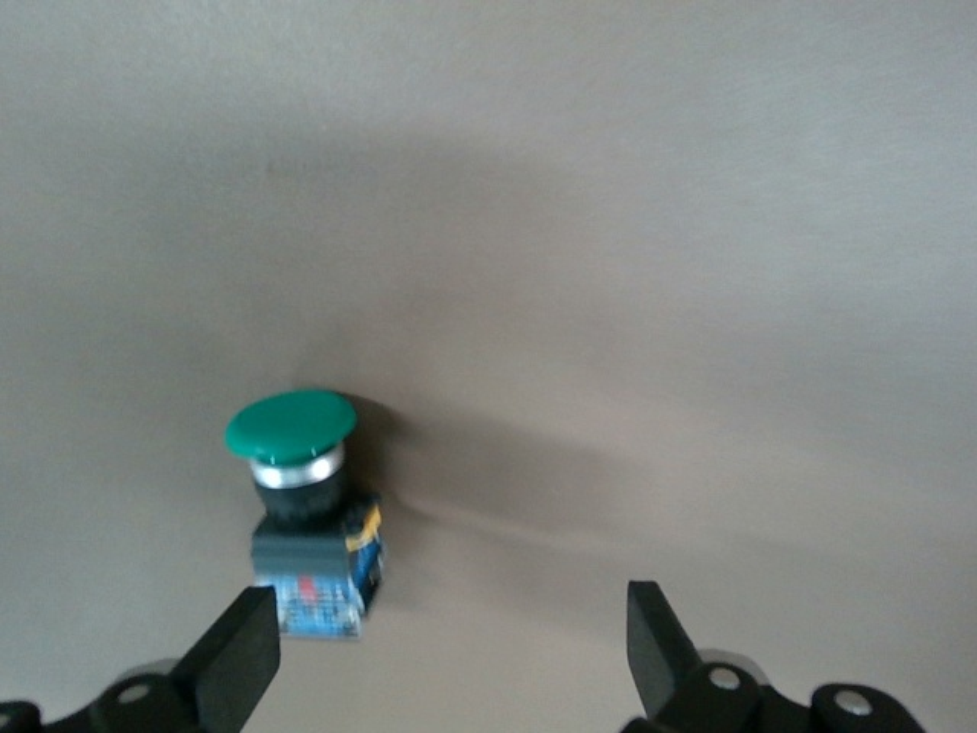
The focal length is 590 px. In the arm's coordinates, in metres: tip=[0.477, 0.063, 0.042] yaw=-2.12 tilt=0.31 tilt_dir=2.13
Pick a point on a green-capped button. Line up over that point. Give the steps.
Green-capped button: at (306, 504)
Spot straight below the gripper: (481, 505)
Error right in the picture ≈ -0.051 m
Error up in the picture ≈ 0.014 m
Picture right, in the arm's axes = (cos(yaw), sin(yaw)) = (cos(-2.12), sin(-2.12)) = (-0.522, -0.853)
Picture up, in the arm's axes = (-sin(yaw), cos(yaw)) = (0.853, -0.522)
Move = error right × picture right + error up × picture up = -0.051 × (-0.522, -0.853) + 0.014 × (0.853, -0.522) = (0.039, 0.036) m
New position = tip + move = (0.477, 0.063) + (0.039, 0.036) = (0.516, 0.099) m
Length of the move = √(0.039² + 0.036²) = 0.053 m
Lined up before the move (within 0.02 m)? 0.053 ≥ 0.02, so no
